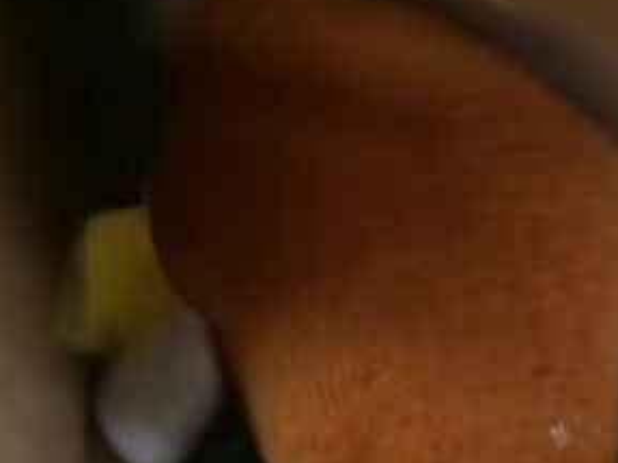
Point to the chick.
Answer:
[134, 352]

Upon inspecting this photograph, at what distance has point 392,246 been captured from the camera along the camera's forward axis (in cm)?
6.9

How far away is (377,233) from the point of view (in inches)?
2.68

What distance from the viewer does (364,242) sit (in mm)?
68

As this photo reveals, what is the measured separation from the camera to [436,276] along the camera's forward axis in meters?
0.07

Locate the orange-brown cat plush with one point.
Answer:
[403,373]

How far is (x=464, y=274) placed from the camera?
0.225ft

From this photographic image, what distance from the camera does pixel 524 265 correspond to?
69 millimetres

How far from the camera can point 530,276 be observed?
69 mm
